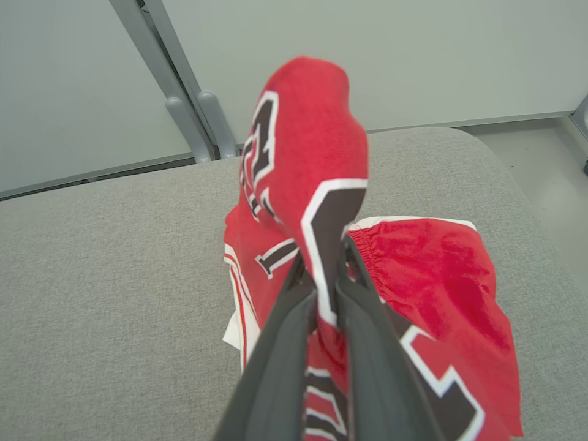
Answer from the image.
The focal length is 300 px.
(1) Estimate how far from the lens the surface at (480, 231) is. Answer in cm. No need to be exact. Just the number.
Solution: 30
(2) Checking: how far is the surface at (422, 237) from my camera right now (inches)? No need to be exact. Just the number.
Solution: 10
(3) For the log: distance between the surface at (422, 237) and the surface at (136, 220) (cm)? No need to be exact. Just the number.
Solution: 31
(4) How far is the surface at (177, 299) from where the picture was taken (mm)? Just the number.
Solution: 292
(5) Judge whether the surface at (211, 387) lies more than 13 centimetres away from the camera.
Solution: Yep
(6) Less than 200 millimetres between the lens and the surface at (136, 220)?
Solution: Nope
